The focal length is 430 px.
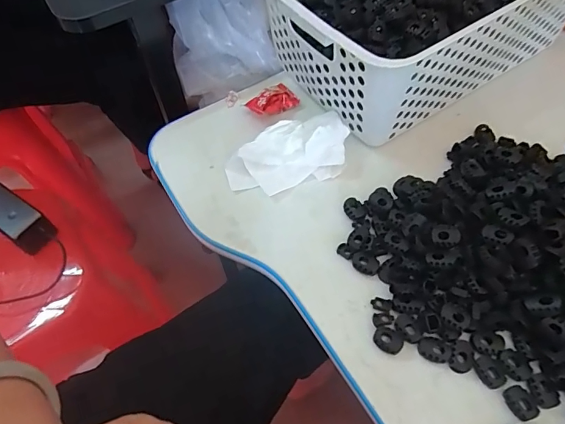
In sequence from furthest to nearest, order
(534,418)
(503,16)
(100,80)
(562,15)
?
(100,80) > (562,15) > (503,16) > (534,418)

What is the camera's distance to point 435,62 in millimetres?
357

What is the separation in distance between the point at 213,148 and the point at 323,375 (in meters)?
0.596

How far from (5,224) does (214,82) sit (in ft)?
1.124

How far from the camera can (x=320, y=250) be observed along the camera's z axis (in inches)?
14.50

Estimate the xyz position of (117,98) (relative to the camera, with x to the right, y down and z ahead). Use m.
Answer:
(-0.326, -0.224, 0.843)

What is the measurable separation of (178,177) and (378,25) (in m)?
0.231

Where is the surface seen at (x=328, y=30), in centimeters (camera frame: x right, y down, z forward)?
(3.7, -14.5, 34.4)

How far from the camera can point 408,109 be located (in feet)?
1.293

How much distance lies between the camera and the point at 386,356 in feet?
1.037

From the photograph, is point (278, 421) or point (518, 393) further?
point (278, 421)

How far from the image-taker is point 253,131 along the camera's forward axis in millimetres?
438

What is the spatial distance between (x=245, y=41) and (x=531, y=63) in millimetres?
323

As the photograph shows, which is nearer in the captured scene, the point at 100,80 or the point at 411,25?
the point at 411,25

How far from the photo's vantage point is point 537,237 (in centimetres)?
31.4

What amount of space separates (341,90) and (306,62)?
0.163 ft

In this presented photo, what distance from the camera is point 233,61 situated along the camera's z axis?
0.520m

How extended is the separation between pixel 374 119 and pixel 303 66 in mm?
98

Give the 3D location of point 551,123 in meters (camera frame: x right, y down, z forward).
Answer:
(0.267, -0.088, 0.433)

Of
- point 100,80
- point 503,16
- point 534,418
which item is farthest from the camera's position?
point 100,80

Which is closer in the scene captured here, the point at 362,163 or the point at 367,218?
the point at 367,218

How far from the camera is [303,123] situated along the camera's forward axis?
42.3 cm

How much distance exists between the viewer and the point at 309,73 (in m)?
0.432
